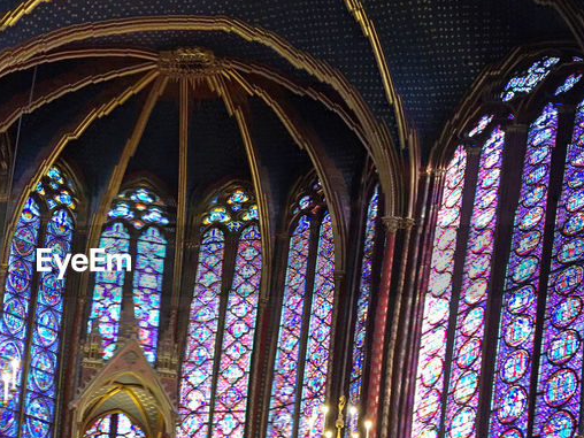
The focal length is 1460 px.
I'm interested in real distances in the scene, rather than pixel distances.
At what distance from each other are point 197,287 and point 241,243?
109 cm

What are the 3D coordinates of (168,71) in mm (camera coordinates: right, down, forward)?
(-1892, -2250, 22390)

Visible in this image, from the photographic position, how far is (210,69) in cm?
2224

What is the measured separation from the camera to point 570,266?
17.9 meters

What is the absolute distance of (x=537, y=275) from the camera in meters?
18.3

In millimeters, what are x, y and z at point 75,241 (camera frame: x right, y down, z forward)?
(-3617, 383, 24295)

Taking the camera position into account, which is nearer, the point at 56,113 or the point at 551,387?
the point at 551,387

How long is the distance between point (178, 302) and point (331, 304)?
2720 millimetres

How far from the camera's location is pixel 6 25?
18.9m

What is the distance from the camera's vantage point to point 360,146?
23.0 meters

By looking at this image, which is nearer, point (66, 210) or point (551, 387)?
point (551, 387)

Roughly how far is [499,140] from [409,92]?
145cm

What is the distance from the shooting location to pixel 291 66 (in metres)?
21.6

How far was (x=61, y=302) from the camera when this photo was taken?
23823mm

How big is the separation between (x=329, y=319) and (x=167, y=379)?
8.80 ft

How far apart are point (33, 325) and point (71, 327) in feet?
2.16

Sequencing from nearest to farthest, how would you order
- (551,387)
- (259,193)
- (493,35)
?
(551,387) → (493,35) → (259,193)

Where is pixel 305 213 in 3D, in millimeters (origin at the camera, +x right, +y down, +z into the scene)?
(215, -93, 24134)

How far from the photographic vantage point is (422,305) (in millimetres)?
19827

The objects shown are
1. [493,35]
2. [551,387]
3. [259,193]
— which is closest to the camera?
[551,387]

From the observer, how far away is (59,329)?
927 inches

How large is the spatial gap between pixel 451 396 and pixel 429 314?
4.92ft
